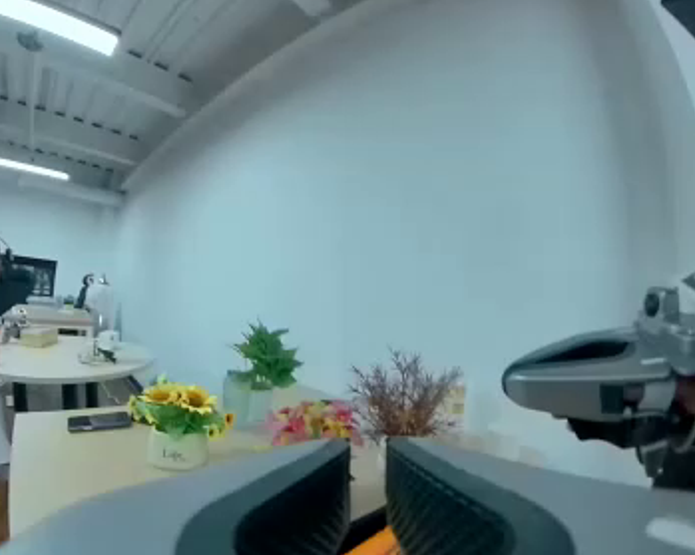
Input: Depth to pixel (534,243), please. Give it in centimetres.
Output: It's about 85.6cm away.
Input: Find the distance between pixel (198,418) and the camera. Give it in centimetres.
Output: Roughly 53.7cm from the viewpoint.
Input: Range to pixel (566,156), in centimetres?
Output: Its depth is about 81.0cm.
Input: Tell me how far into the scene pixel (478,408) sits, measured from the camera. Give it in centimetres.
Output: Close to 89.6cm.
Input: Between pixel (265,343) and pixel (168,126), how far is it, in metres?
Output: roughly 3.436m
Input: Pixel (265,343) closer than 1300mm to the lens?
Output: Yes
